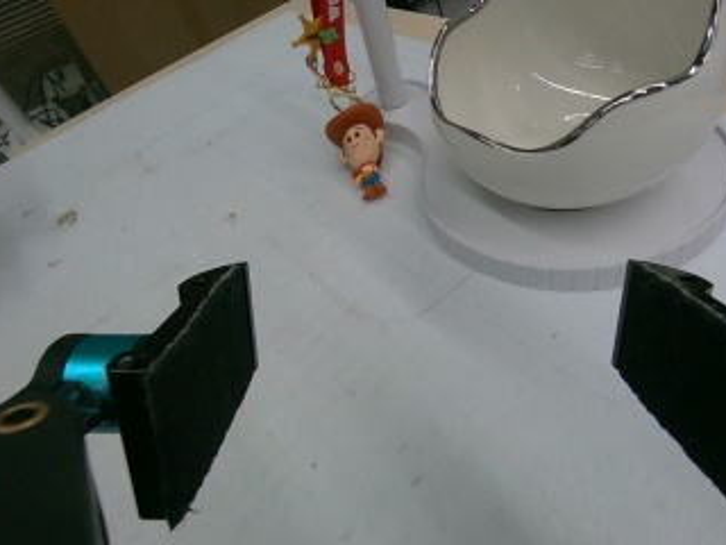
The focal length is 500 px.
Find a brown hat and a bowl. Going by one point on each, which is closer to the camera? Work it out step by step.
Brown hat: at (361, 114), depth: about 32.9 cm
Bowl: at (581, 85), depth: about 27.3 cm
Compare the depths: 27.3 < 32.9
Answer: bowl
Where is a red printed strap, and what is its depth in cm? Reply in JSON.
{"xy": [332, 51], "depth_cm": 31.4}
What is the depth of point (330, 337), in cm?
24.9
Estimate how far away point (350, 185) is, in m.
0.331
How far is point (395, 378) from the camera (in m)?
0.224
